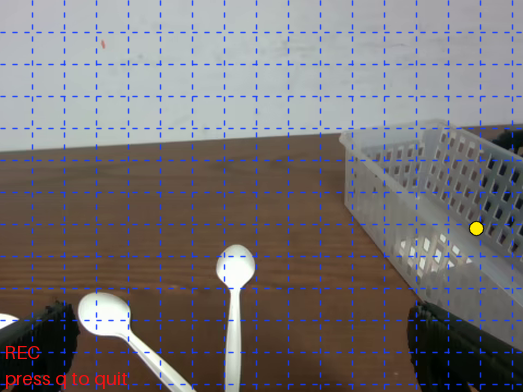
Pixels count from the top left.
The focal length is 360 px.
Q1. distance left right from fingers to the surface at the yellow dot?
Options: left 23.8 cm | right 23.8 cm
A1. right 23.8 cm

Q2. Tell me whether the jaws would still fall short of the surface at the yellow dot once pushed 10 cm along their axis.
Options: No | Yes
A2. Yes

